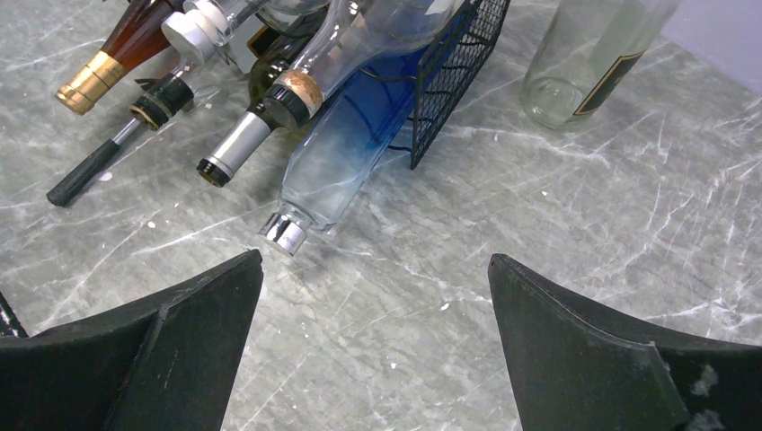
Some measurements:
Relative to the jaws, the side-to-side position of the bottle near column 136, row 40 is 0.253 m left.
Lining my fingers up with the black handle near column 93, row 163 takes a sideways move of 0.292 m left.
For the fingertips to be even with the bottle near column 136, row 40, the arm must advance 0.306 m.
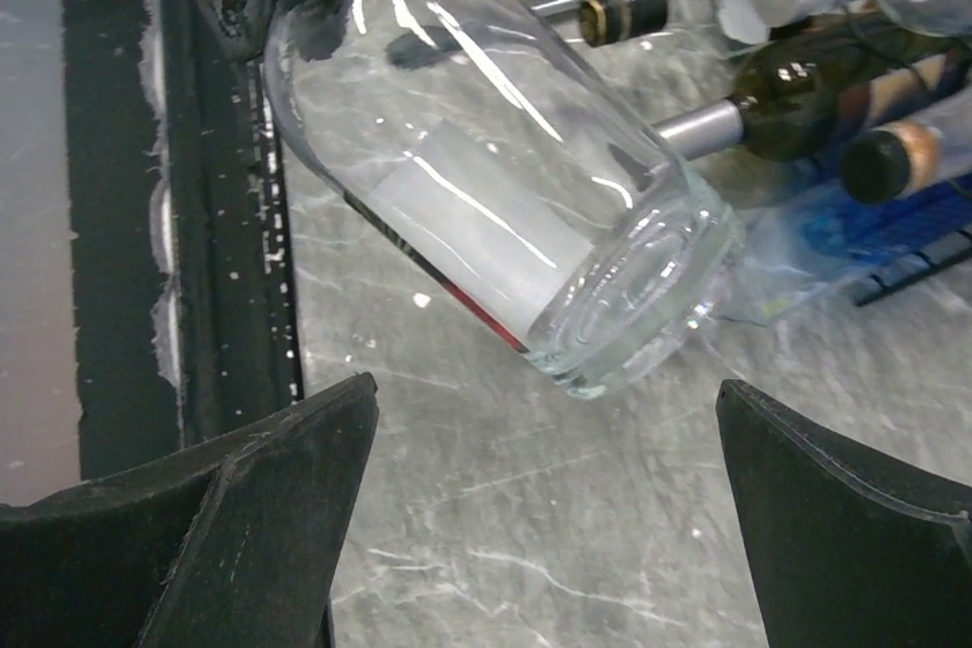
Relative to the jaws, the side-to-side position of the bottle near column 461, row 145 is 0.026 m left.
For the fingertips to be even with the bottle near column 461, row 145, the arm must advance 0.074 m.
